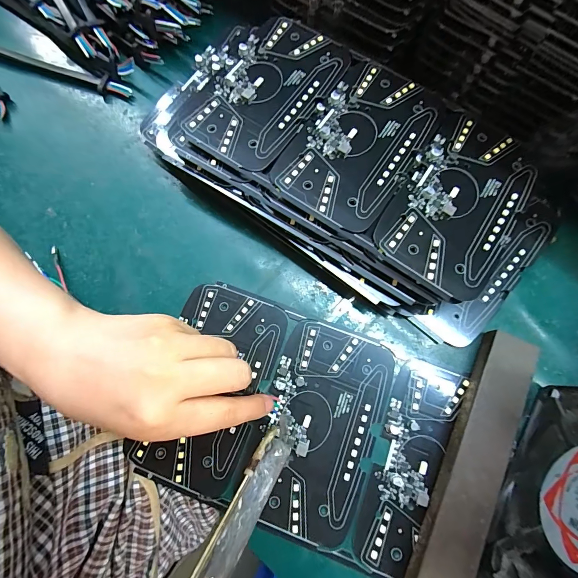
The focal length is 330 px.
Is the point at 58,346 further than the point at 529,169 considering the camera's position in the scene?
No

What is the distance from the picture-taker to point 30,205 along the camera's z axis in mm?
261

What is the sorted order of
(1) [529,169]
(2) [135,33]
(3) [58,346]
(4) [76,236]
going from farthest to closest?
(2) [135,33]
(4) [76,236]
(1) [529,169]
(3) [58,346]

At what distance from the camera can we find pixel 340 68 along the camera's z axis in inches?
9.63

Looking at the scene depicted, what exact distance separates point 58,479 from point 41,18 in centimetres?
38.1

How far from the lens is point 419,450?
214mm

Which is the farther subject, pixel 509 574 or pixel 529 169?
pixel 529 169

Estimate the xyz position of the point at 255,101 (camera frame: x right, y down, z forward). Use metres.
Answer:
(-0.025, -0.136, 0.236)

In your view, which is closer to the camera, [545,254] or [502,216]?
[502,216]

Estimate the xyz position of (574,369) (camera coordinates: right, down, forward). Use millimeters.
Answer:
(198, 56, 225)

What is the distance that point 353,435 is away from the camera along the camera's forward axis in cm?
21.7

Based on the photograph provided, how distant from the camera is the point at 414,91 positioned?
24.1 cm

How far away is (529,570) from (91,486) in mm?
312

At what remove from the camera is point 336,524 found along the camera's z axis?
20.4 centimetres

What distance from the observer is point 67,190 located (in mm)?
266

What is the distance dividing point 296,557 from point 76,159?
34.1cm

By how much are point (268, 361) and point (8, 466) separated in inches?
6.16

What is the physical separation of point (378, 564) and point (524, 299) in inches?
8.00

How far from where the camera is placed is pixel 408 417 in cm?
21.9

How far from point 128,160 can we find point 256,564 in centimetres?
99.6

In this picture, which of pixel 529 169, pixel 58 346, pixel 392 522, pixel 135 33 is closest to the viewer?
pixel 58 346

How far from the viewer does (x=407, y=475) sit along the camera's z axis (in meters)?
0.21

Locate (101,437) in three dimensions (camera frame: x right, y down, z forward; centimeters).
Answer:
(-16.2, 12.9, 28.3)
